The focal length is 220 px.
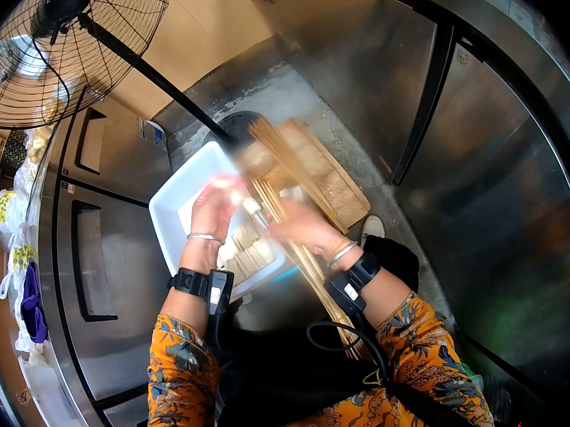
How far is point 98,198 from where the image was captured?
470 millimetres

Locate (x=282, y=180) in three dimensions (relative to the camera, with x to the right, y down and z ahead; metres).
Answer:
(-0.005, -0.082, 0.547)

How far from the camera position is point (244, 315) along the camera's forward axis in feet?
3.000

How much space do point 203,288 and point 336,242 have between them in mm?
207

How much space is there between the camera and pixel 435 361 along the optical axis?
0.172 meters

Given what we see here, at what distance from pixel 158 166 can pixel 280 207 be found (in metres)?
0.779

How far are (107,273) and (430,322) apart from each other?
0.675 metres

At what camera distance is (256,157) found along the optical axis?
0.572 meters

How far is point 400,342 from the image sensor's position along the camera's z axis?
24.1 cm

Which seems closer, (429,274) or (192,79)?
(429,274)

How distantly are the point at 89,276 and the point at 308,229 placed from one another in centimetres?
52.0

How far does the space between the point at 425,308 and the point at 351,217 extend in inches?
10.55

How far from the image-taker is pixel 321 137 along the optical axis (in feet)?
3.148

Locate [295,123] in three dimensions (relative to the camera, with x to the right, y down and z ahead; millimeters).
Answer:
(29, -248, 571)

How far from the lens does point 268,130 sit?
22.64 inches

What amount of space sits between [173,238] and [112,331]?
32.7 cm

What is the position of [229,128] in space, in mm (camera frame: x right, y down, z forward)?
(-285, -444, 1053)

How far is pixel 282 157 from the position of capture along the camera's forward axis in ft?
1.802

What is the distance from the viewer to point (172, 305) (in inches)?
10.64
